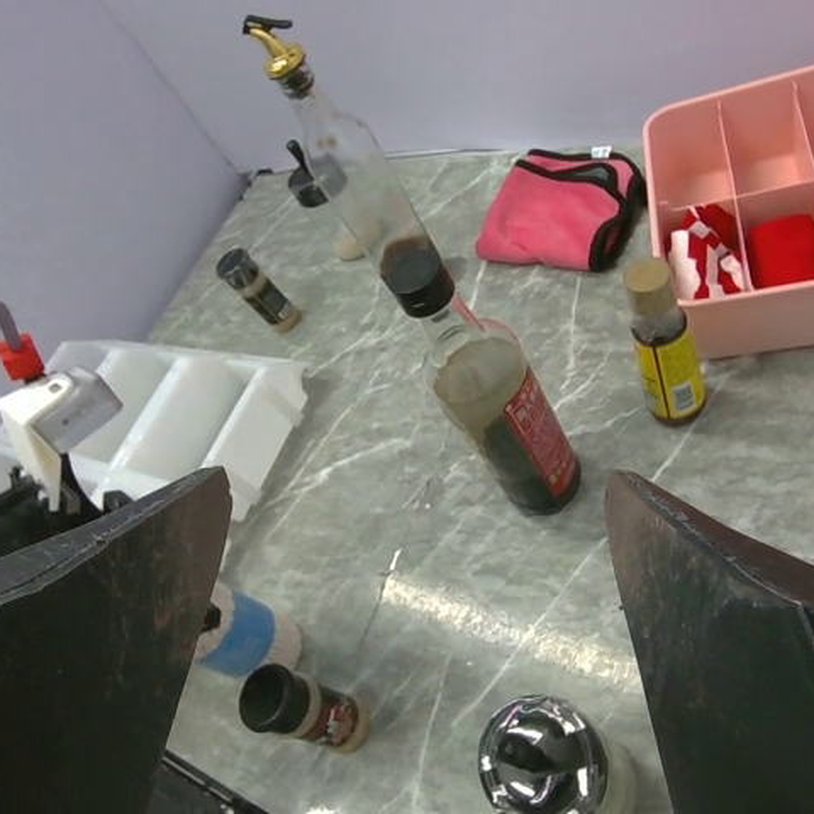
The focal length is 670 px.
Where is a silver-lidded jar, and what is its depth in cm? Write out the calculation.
Position in the image: (546, 765)
Endpoints: (479, 753), (614, 753)
Size in the image = 614 - 479 = 135 px
Actual size ≈ 7.0 cm
Depth = focal length × actual size / size in the image = 670 × 7.0 / 135 = 34.7 cm
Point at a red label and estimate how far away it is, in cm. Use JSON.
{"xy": [545, 441], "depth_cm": 44.8}
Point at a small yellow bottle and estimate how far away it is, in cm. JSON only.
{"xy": [662, 348], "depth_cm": 44.3}
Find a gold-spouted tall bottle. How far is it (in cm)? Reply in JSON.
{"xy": [336, 143], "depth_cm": 57.0}
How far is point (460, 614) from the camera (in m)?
0.504
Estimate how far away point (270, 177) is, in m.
0.998
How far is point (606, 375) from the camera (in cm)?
56.6
